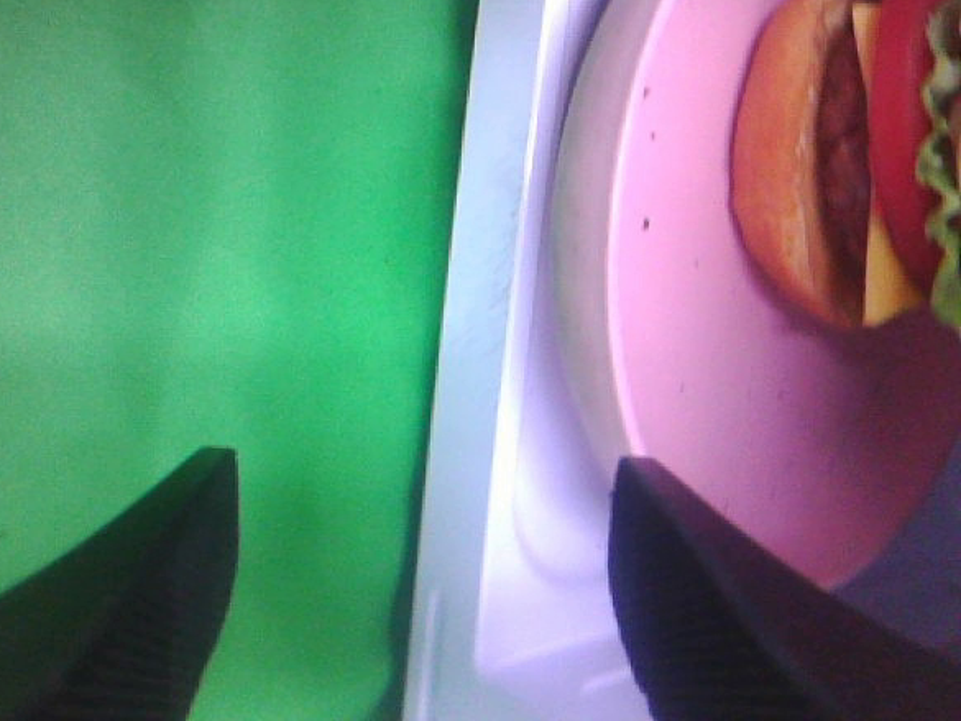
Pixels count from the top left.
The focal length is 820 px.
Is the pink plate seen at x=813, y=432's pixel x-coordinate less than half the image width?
no

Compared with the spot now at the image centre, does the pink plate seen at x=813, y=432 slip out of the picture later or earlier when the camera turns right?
later

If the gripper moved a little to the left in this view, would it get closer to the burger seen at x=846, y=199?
no

